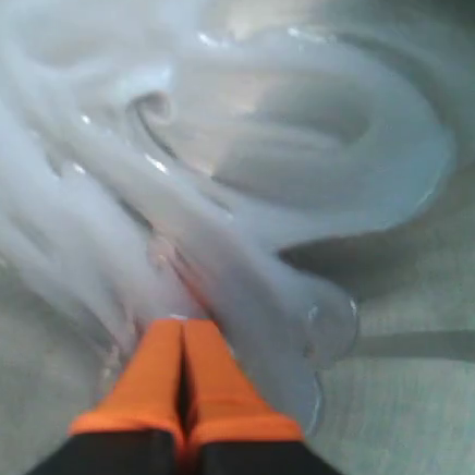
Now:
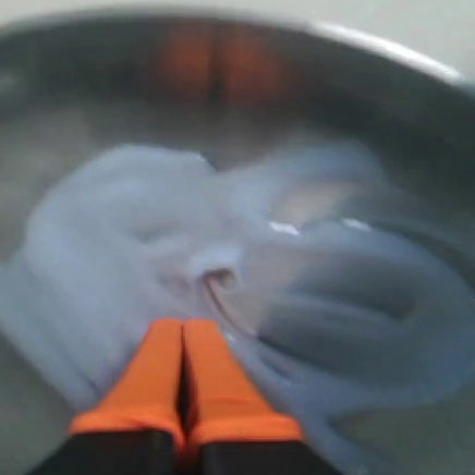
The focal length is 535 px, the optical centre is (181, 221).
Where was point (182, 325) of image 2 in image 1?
moved
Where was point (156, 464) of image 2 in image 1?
on the gripper
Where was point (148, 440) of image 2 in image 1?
on the gripper
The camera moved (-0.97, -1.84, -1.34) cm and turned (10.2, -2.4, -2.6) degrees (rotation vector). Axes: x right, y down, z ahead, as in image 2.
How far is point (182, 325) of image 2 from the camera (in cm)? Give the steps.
Match in image 1: it moved, so can't triangulate
Estimated depth ≈ 11.2 cm
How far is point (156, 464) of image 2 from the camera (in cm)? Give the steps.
Match in image 1: it moves with the camera, so can't triangulate
Estimated depth ≈ 6.7 cm
